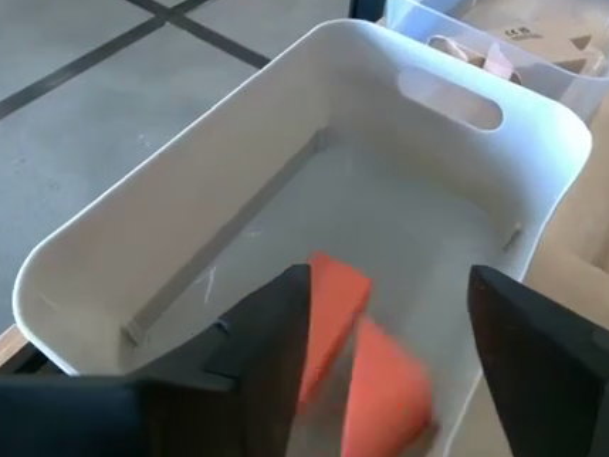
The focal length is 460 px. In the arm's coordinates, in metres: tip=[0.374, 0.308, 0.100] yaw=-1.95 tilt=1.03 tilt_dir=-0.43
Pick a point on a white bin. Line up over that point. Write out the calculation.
White bin: pixel (318, 166)
Spot straight below the gripper: (363, 414)
Error right in the image ≈ -0.025 m
Error up in the image ≈ 0.134 m
Image right, in the arm's axes = (cos(yaw), sin(yaw)) = (cos(-1.95), sin(-1.95)) = (-0.370, -0.929)
Image up, in the arm's axes = (-sin(yaw), cos(yaw)) = (0.929, -0.370)
Move = error right × image right + error up × image up = -0.025 × (-0.370, -0.929) + 0.134 × (0.929, -0.370) = (0.134, -0.026) m
Goal = tip + move = (0.374, 0.308) + (0.134, -0.026) = (0.508, 0.282) m
Distance to move = √(0.134² + (-0.026)²) = 0.136 m
Lined up before the move (within 0.02 m)? 0.136 ≥ 0.02, so no
